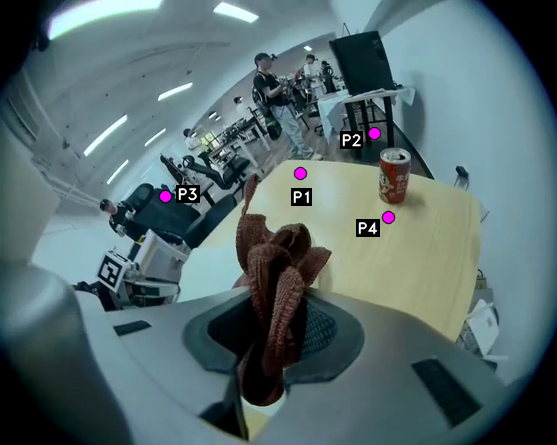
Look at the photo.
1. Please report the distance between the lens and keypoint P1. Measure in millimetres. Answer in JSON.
{"estimate_mm": 408}
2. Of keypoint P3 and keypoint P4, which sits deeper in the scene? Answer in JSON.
{"estimate": "keypoint P3"}
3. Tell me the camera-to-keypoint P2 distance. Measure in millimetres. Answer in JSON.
{"estimate_mm": 1528}
